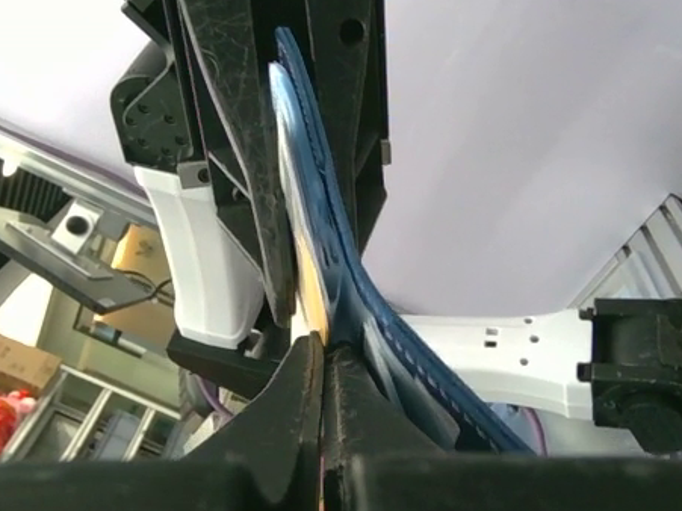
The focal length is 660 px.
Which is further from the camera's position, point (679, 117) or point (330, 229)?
point (679, 117)

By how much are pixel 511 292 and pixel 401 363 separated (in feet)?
2.288

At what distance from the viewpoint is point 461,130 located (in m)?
0.691

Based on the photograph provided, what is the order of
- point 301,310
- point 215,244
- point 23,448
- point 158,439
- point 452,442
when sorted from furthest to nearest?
point 158,439 → point 23,448 → point 215,244 → point 301,310 → point 452,442

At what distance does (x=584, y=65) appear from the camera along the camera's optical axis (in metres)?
0.642

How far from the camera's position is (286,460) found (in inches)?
3.10

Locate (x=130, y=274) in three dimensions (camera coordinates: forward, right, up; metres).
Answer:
(0.828, -0.267, -0.024)

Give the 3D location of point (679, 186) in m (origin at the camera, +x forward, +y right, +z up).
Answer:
(0.697, 0.360, 0.073)

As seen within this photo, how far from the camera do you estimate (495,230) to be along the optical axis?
0.751 metres

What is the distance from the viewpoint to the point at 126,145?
0.338 meters

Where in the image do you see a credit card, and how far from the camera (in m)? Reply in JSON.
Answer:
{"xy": [309, 301], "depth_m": 0.153}

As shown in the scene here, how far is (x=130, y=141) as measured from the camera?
0.334 m

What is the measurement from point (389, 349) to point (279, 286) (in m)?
0.059

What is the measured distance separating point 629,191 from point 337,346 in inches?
25.89

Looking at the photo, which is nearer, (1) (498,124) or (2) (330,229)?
(2) (330,229)

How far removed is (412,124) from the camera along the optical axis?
2.281 feet

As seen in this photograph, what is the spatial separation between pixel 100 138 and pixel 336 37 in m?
0.616

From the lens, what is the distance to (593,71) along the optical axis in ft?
2.115
